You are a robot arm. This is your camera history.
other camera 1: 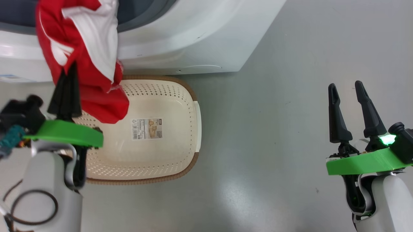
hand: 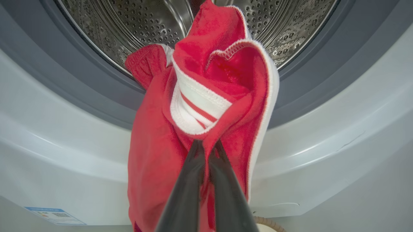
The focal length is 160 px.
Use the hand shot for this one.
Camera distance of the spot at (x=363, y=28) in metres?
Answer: 0.137
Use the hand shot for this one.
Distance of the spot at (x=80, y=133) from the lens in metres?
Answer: 0.206
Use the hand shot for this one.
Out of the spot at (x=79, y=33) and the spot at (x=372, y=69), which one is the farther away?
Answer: spot at (x=79, y=33)
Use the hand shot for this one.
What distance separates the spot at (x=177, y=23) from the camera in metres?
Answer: 0.419
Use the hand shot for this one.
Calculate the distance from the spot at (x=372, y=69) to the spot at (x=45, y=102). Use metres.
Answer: 0.360
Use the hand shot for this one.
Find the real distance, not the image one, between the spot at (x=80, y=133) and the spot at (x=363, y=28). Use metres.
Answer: 0.336
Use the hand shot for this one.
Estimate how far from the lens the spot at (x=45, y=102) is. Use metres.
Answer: 0.178
